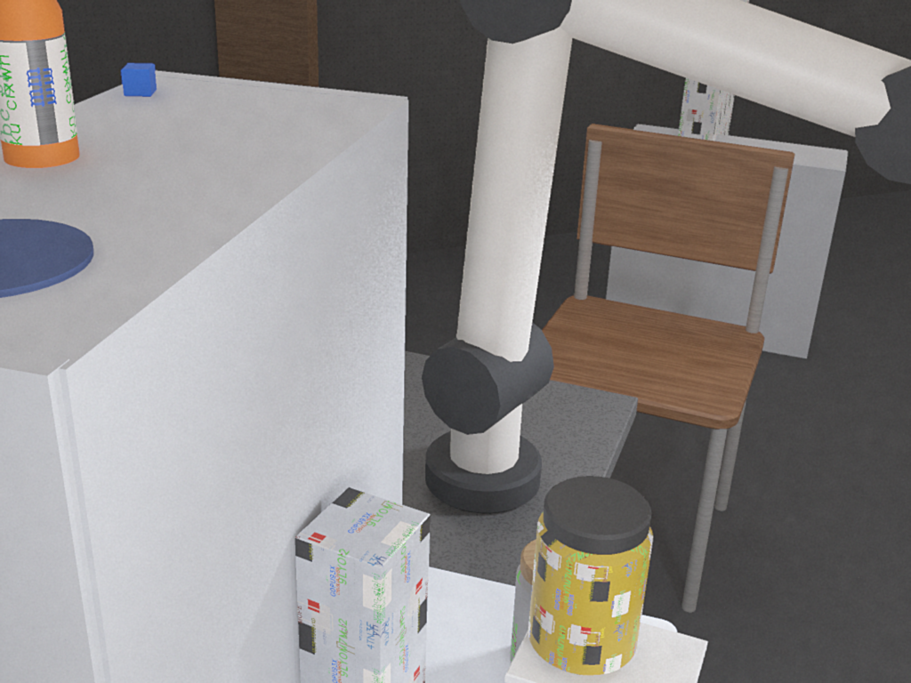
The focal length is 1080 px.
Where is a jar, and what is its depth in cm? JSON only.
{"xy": [590, 574], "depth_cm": 65.8}
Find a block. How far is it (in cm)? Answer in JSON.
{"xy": [139, 80], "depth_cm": 84.9}
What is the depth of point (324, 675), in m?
0.81
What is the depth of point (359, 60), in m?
3.44
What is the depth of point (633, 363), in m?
2.14
